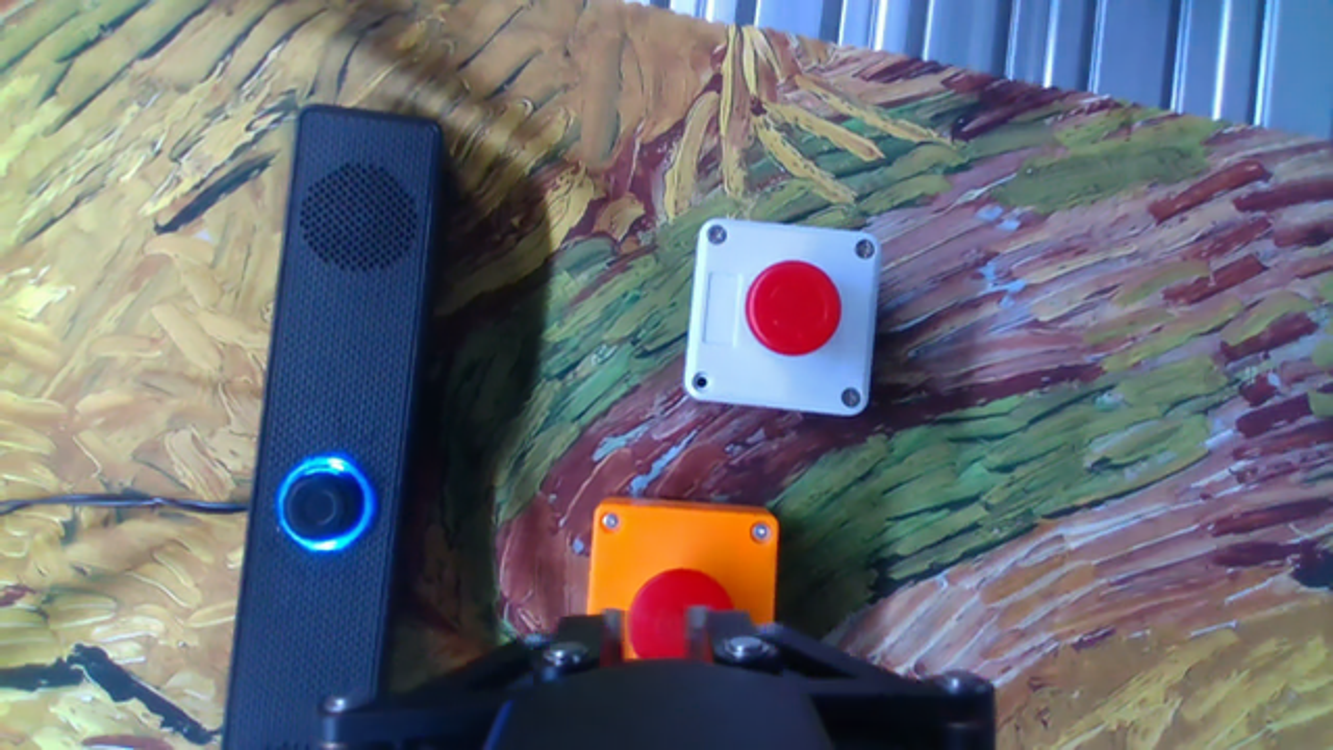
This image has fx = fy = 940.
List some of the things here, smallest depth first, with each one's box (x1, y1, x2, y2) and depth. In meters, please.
orange push button box: [587, 498, 779, 658]; 0.360 m
black speaker: [223, 106, 444, 750]; 0.372 m

